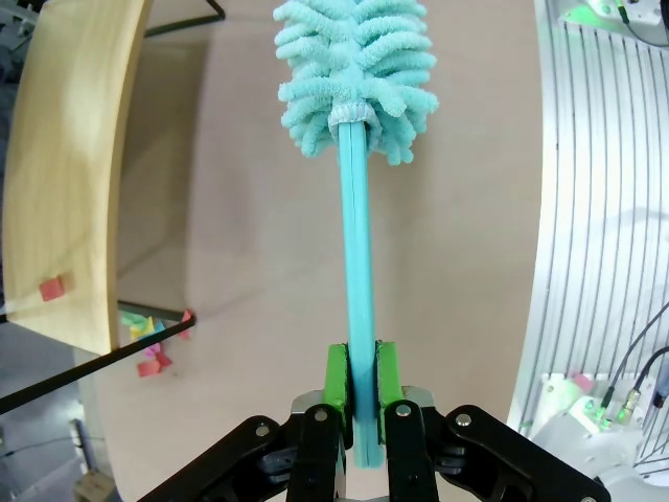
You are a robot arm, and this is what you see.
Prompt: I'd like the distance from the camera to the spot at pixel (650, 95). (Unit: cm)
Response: The distance between the lens and the spot at pixel (650, 95) is 45.3 centimeters.

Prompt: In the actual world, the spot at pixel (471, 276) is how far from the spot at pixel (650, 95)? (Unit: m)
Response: The real-world distance between the spot at pixel (471, 276) and the spot at pixel (650, 95) is approximately 0.501 meters.

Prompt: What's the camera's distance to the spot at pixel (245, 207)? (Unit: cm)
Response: Looking through the camera, the spot at pixel (245, 207) is about 43.2 centimeters away.

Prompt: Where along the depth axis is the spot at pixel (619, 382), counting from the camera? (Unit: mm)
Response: The spot at pixel (619, 382) sits 482 millimeters from the camera.

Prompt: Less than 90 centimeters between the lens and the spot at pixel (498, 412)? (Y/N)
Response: Y

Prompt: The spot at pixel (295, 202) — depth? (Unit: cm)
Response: The camera sees the spot at pixel (295, 202) at a depth of 42.2 centimeters.

